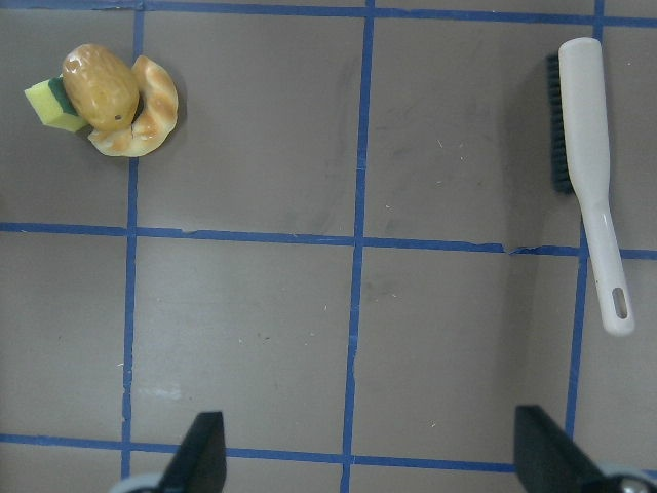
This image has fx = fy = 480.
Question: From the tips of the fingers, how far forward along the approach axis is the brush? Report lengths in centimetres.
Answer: Still 30.3 centimetres.

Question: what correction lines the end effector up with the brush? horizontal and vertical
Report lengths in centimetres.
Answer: Jog 21.3 centimetres right and 19.0 centimetres up.

